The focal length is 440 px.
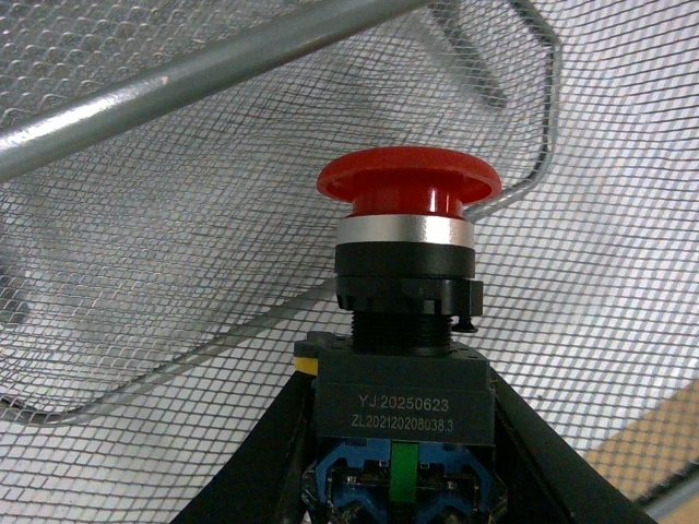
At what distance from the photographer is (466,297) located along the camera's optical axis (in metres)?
0.082

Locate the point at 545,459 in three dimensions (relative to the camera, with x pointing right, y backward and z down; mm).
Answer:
(31, -68, 30)

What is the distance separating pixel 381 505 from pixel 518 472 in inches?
0.94

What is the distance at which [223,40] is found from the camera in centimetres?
9.3

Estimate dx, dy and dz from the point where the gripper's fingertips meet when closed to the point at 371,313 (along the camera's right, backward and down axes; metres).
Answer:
(-0.005, 0.020, -0.013)

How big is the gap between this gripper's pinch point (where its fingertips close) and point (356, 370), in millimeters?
27

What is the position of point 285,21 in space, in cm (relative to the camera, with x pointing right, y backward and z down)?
(-1.4, -9.3, -5.3)

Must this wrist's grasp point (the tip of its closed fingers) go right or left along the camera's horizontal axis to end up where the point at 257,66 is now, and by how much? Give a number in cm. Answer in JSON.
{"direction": "left", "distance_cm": 2.9}

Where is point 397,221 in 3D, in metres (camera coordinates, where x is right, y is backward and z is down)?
(0.009, -0.080, -0.009)

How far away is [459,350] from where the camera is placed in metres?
0.082

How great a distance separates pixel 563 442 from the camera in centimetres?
7.1

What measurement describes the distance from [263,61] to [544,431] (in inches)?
3.59

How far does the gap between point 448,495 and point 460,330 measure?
2.9cm

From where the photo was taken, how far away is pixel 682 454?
0.385 feet

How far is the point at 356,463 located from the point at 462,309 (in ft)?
0.110

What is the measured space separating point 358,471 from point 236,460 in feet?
0.073

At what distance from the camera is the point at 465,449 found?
0.248ft

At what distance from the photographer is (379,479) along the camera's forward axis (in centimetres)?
7.6

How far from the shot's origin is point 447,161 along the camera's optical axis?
78mm

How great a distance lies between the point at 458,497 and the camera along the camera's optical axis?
7.5 cm
